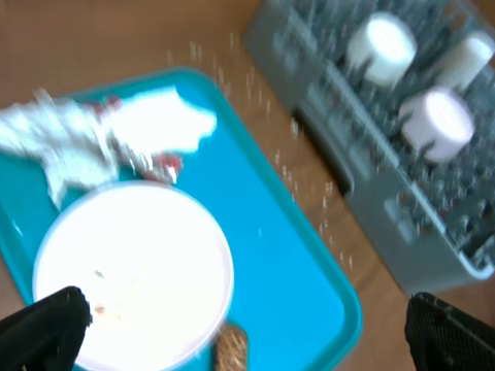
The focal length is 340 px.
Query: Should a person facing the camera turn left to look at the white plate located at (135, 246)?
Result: No
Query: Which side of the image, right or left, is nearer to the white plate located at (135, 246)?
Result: Left
